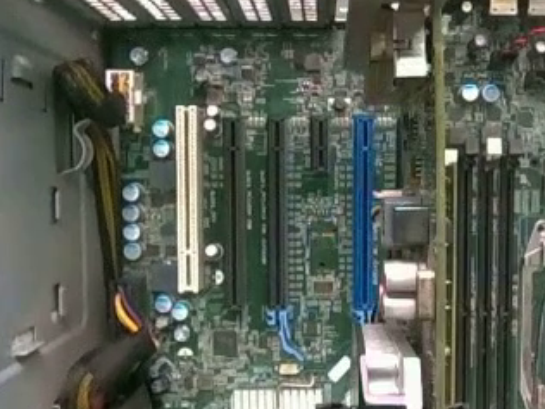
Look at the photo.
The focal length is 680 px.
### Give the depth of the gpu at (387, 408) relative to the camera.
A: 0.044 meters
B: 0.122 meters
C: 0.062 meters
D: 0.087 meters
B

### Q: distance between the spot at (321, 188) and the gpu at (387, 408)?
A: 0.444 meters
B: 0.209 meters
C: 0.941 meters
B

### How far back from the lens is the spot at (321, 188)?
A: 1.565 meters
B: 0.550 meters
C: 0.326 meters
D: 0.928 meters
C

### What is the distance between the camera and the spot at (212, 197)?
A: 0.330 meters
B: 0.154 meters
A

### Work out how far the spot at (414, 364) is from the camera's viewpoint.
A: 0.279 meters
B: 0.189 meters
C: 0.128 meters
C

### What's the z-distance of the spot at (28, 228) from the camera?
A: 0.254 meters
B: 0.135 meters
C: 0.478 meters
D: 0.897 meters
A

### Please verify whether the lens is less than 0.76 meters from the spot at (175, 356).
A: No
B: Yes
B

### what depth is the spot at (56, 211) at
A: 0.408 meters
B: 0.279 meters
B

